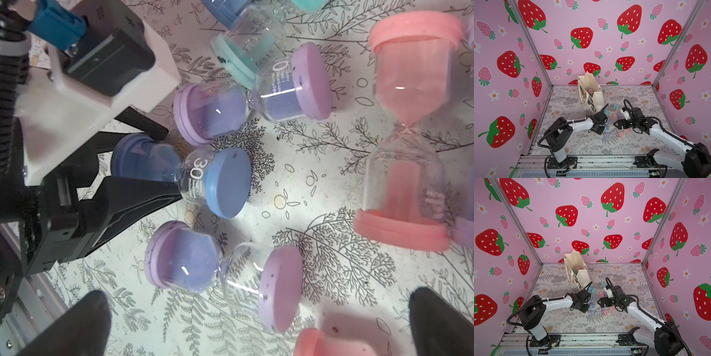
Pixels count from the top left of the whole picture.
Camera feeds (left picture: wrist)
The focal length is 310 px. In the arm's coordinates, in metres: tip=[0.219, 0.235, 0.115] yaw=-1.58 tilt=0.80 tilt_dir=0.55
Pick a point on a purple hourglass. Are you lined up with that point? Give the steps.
Purple hourglass: pixel (228, 274)
Going straight down, the gripper lands at: (342, 256)
Error right in the image ≈ -0.059 m
Error up in the image ≈ -0.010 m
Image right, in the arm's axes = (cos(yaw), sin(yaw)) = (cos(-1.58), sin(-1.58)) = (-0.009, -1.000)
Image up, in the arm's axes = (-sin(yaw), cos(yaw)) = (1.000, -0.009)
Move = error right * image right + error up * image up = -0.059 * (-0.009, -1.000) + (-0.010) * (1.000, -0.009) = (-0.009, 0.059) m
New position = tip + move = (0.219, 0.235) + (-0.009, 0.059) = (0.210, 0.294) m
Length of the move = sqrt((-0.009)^2 + 0.059^2) = 0.060 m
Lined up (within 0.02 m)? 0.060 >= 0.02, so no
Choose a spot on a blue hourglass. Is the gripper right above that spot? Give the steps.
Blue hourglass: pixel (198, 177)
Going straight down, the gripper lands at: (342, 256)
Error right in the image ≈ -0.084 m
Error up in the image ≈ 0.044 m
Image right, in the arm's axes = (cos(yaw), sin(yaw)) = (cos(-1.58), sin(-1.58)) = (-0.009, -1.000)
Image up, in the arm's axes = (-sin(yaw), cos(yaw)) = (1.000, -0.009)
Move = error right * image right + error up * image up = -0.084 * (-0.009, -1.000) + 0.044 * (1.000, -0.009) = (0.045, 0.084) m
New position = tip + move = (0.219, 0.235) + (0.045, 0.084) = (0.264, 0.319) m
Length of the move = sqrt(0.045^2 + 0.084^2) = 0.095 m
Lined up (within 0.02 m)? 0.095 >= 0.02, so no
